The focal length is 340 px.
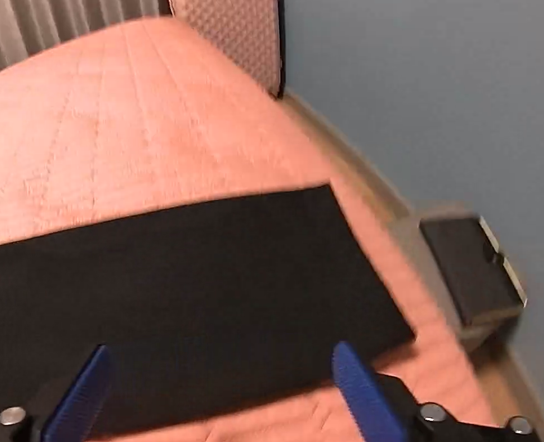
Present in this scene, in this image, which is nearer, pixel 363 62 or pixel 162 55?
pixel 162 55

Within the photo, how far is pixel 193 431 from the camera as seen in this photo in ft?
0.551

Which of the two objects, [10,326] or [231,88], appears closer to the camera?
[10,326]

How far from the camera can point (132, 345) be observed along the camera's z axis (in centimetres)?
19.4

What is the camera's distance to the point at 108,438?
6.15 inches

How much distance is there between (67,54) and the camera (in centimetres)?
77.6

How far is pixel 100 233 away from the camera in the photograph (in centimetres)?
26.9

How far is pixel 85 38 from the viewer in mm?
878

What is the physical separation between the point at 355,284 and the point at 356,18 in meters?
0.888

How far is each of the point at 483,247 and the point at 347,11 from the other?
74.4 centimetres

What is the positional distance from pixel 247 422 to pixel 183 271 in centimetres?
11.6

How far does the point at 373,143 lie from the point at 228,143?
2.503 ft

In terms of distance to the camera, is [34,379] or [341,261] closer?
[34,379]

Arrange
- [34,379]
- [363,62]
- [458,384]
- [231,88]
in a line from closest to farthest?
[34,379] < [458,384] < [231,88] < [363,62]

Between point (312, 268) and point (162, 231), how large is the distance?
0.125 metres

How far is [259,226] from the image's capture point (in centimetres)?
28.2

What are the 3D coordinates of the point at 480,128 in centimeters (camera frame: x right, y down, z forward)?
(44.2, -20.0, 60.6)

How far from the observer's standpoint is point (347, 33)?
91.4 cm

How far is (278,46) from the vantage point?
50.62 inches

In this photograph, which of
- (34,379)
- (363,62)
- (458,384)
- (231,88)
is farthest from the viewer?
(363,62)

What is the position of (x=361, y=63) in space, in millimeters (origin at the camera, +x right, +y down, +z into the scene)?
(275, -466, 921)

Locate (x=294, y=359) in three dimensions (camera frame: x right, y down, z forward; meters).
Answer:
(0.015, 0.085, 0.201)

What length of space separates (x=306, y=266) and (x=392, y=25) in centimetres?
76.5
